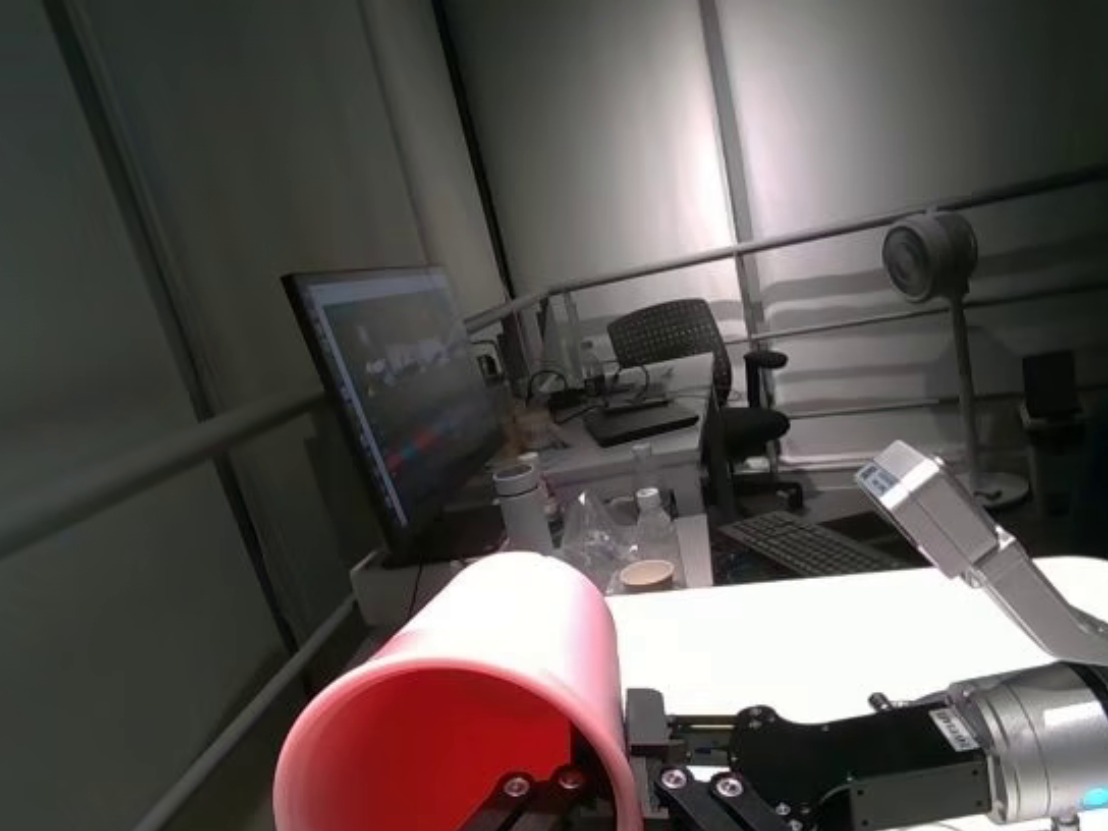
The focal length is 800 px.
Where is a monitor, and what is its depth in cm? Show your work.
Location: (383, 330)
Edge pixels: (361, 272), (451, 497)
Apparent size = sqrt((451 - 361)**2 + (497 - 272)**2) = 242 px
Actual size ~ 37.5 cm
Distance = focal length * actual size / apparent size = 800 * 37.5 / 242 = 124.0 cm
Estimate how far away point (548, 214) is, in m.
3.324
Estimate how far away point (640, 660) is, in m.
0.684
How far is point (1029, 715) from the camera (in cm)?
30.9
